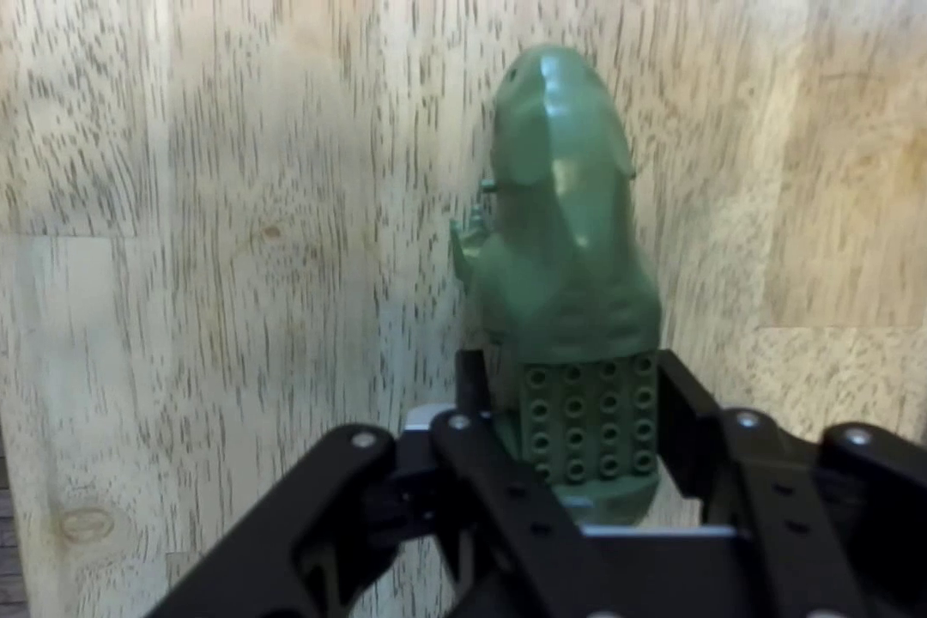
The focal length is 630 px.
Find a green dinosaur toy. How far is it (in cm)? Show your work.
Location: (549, 264)
Edges: (477, 306), (648, 272)
Span in the image = sqrt((648 - 477)^2 + (306 - 272)^2) = 174 px
True span ≈ 3.8 cm
Depth = focal length * true span / span in the image = 630 * 3.8 / 174 = 13.8 cm
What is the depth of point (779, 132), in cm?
19.5
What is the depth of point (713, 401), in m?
0.137
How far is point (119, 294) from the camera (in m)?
0.173
